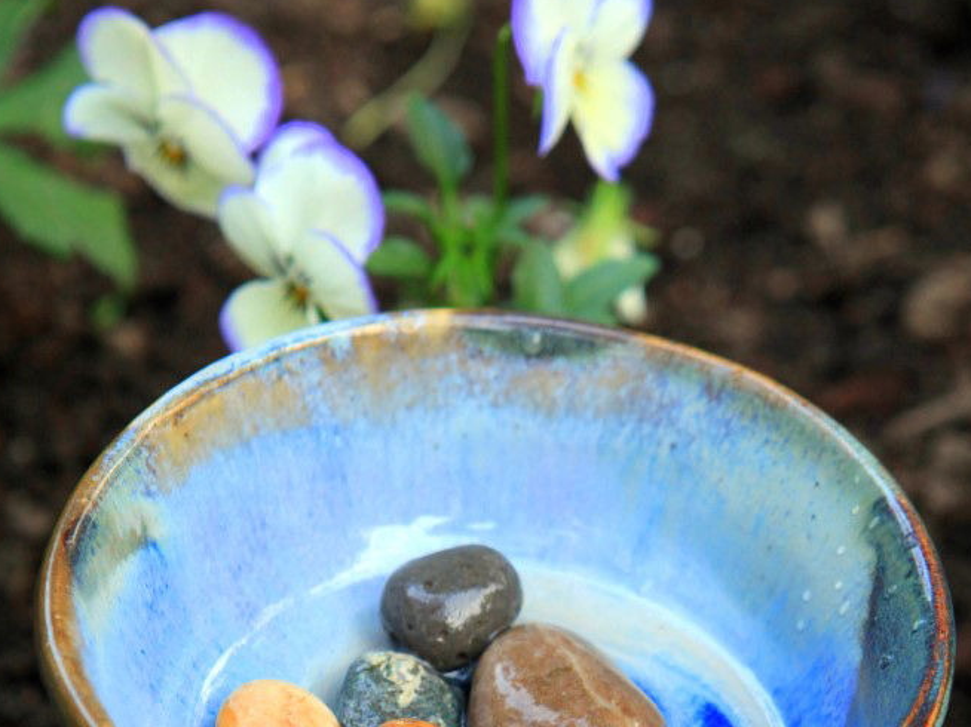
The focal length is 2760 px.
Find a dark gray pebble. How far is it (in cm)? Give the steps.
Position in the image: (450, 603)
Edge pixels: (386, 629), (517, 577)
Span in the image = √((517 − 386)² + (629 − 577)²) = 141 px
Real span ≈ 2.4 cm
Depth = focal length × real span / span in the image = 2760 × 2.4 / 141 = 47.0 cm
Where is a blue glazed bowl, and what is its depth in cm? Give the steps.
Position in the image: (594, 555)
Edge pixels: (46, 591), (945, 668)
Span in the image = √((945 − 46)² + (668 − 591)²) = 902 px
Real span ≈ 15.3 cm
Depth = focal length × real span / span in the image = 2760 × 15.3 / 902 = 46.8 cm
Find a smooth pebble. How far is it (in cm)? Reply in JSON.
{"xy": [564, 718], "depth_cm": 45.3}
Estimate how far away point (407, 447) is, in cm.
48.9
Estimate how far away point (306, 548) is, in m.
0.484
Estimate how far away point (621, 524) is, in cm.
49.7
